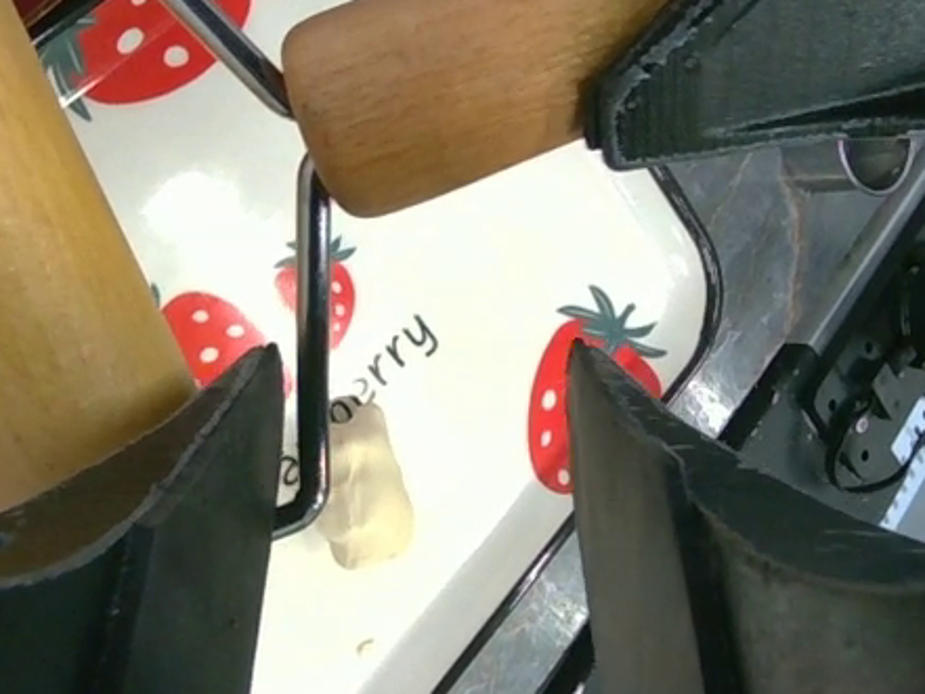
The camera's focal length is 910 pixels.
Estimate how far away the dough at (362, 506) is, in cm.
30.5
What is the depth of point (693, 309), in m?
0.412
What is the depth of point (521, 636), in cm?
37.7
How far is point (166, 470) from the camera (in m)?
0.094
